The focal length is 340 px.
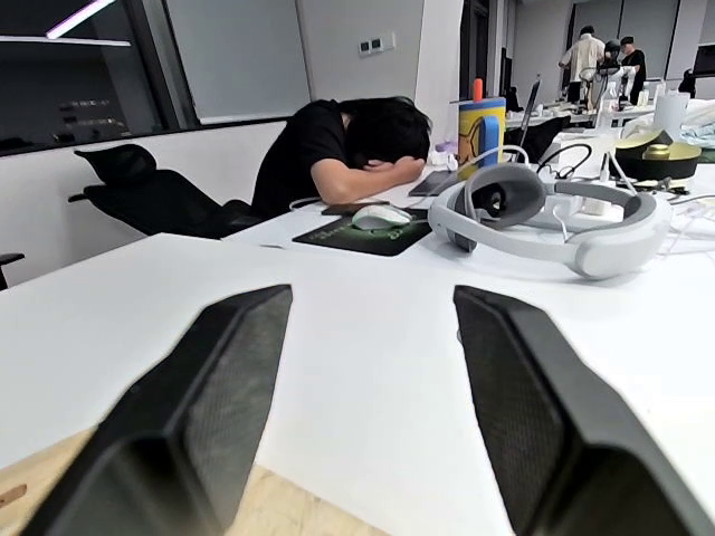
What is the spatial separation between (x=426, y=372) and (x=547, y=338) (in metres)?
0.233

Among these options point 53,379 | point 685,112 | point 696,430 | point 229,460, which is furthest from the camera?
point 685,112

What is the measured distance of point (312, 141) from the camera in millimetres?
949

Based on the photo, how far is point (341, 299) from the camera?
42.5 cm

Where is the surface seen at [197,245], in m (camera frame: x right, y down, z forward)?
(-0.334, -0.076, 0.676)

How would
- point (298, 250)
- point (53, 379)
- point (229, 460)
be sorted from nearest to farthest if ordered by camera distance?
point (229, 460) < point (53, 379) < point (298, 250)

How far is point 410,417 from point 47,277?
26.99 inches

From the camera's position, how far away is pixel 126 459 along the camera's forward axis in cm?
5.0

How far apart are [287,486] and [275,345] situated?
13.9cm

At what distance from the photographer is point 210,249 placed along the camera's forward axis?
2.103 ft

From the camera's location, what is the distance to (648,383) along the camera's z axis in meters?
0.255

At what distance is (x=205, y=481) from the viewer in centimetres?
5.9

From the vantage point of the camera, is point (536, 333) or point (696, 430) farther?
point (696, 430)

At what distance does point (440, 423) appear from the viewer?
0.242 metres

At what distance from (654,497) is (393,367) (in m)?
0.261

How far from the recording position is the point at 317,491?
207 mm

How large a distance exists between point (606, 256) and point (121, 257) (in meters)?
0.777

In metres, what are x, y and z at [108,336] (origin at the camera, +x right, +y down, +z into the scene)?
(-0.296, 0.062, 0.393)

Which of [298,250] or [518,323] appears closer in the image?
[518,323]

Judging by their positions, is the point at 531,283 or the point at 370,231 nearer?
the point at 531,283

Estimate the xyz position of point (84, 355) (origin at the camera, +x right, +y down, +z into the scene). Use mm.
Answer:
(-299, 78, 362)

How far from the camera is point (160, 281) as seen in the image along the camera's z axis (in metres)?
0.524

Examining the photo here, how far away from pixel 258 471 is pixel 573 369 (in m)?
0.190
